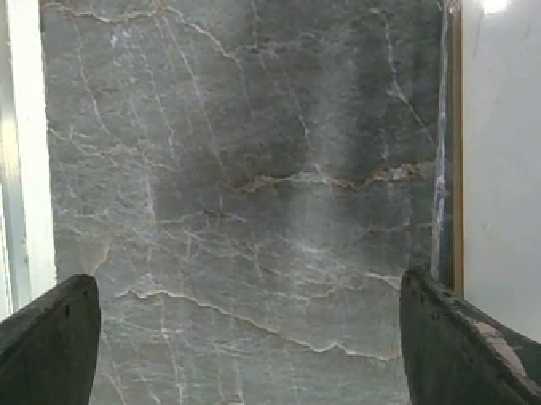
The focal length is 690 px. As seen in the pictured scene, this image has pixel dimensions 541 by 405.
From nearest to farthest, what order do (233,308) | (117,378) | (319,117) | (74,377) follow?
(74,377) < (319,117) < (233,308) < (117,378)

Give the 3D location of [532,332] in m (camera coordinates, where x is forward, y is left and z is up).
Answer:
(0.142, -0.054, -0.027)

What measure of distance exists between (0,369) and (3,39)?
0.124 metres

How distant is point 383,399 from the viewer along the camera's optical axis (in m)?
0.165

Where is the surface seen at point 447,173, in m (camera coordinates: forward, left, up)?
(0.140, -0.036, 0.006)

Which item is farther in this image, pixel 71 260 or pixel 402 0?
pixel 71 260

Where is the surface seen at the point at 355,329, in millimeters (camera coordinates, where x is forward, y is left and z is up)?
(162, -20, -30)

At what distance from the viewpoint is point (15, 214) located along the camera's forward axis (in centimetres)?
22.2

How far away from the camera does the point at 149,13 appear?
15.2cm

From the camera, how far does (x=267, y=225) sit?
161mm

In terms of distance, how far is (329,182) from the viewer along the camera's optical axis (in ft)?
0.494

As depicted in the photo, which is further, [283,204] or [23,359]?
[283,204]

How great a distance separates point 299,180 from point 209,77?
0.030 metres

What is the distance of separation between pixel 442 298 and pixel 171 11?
3.27 inches

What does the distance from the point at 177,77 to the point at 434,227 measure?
6.5cm

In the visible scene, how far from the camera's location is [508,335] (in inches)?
4.17

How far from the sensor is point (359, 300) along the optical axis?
0.158 m

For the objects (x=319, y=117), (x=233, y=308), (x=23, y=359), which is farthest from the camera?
(x=233, y=308)

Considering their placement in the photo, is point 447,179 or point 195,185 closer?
point 447,179

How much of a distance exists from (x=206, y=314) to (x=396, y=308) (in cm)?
5.0

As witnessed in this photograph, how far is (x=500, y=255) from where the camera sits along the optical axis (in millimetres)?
138

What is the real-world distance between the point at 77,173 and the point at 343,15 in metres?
0.082

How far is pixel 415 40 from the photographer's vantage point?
13.3cm
